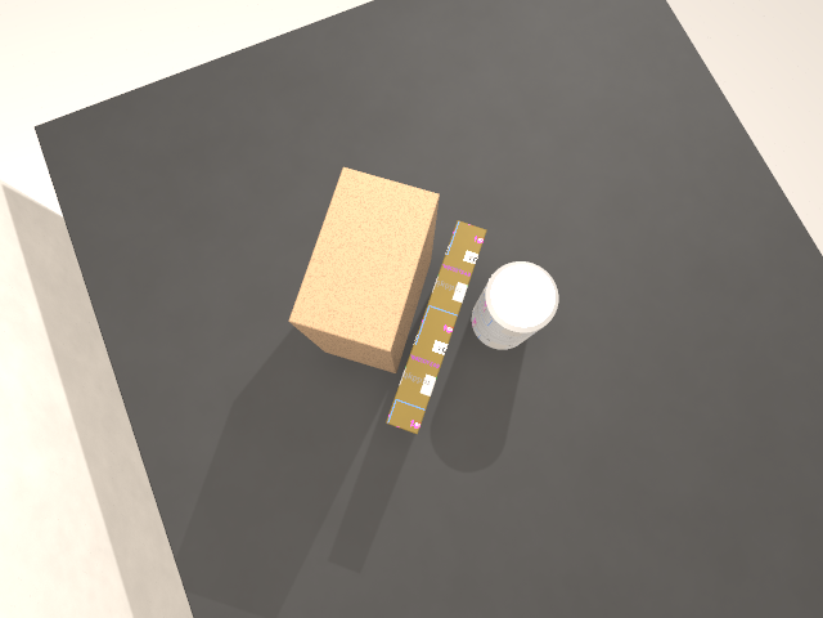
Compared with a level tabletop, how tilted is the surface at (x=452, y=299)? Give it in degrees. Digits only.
0
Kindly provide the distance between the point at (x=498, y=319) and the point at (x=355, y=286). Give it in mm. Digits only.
139
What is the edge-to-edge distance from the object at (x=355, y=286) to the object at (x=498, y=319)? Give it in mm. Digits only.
61
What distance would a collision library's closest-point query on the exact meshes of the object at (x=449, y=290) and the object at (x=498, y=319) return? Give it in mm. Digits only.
16
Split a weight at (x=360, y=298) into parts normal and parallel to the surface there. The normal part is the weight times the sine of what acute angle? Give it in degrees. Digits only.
90
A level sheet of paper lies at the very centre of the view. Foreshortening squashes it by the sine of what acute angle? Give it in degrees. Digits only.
78
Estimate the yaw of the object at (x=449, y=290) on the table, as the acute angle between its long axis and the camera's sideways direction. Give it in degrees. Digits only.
71
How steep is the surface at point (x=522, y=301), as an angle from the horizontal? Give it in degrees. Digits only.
0
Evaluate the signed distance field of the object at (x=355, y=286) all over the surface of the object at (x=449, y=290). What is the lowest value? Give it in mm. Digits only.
12
